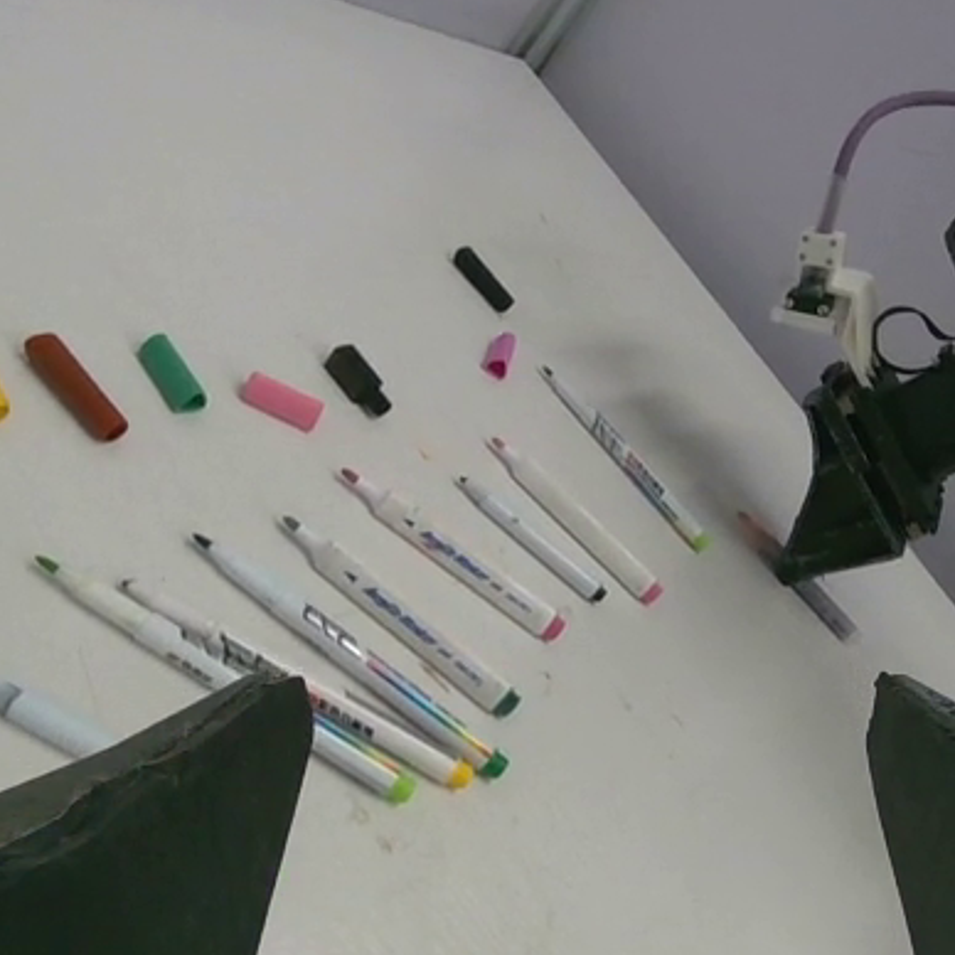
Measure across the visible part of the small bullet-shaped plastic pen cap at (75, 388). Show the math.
Physical span: about 4.6 cm
Opposite edges: (31, 335), (117, 439)
Span in pixels = sqrt((117 - 31)^2 + (439 - 335)^2) = 135 px
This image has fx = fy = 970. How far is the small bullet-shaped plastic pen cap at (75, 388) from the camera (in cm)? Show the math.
Distance = focal length * physical span / span in pixels = 970 * 4.6 / 135 = 33.1 cm
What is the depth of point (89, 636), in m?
0.29
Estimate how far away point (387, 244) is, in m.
0.52
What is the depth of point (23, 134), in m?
0.39
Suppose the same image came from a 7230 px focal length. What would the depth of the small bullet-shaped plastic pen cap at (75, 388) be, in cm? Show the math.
Distance = focal length * physical span / span in pixels = 7230 * 4.6 / 135 = 246.4 cm
